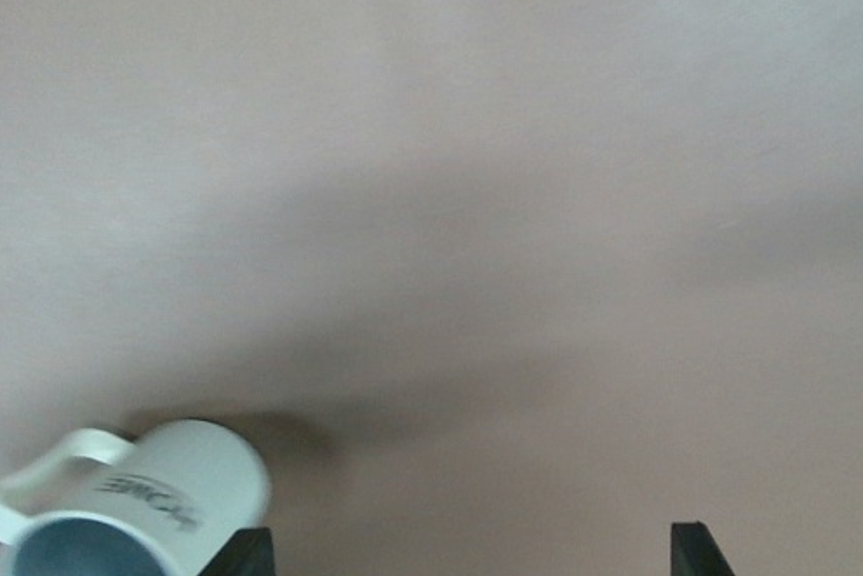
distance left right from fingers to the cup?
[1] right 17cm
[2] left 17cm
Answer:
2
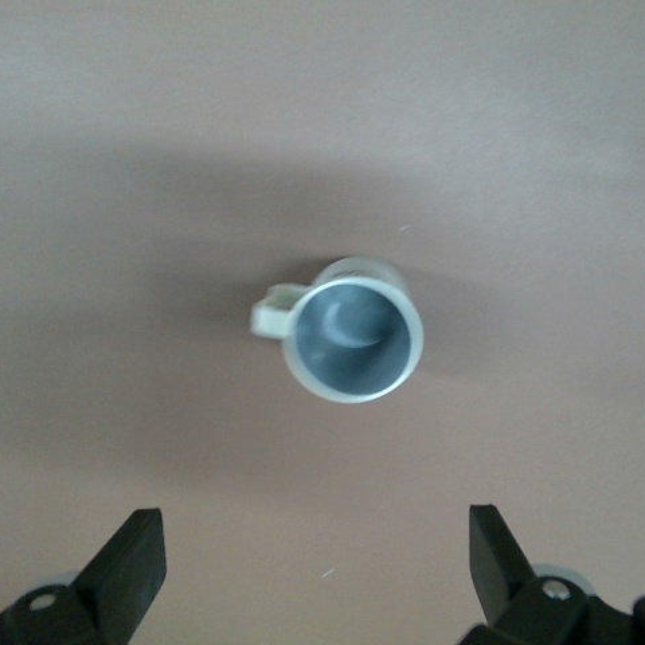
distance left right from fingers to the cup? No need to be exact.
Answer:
Right 1cm
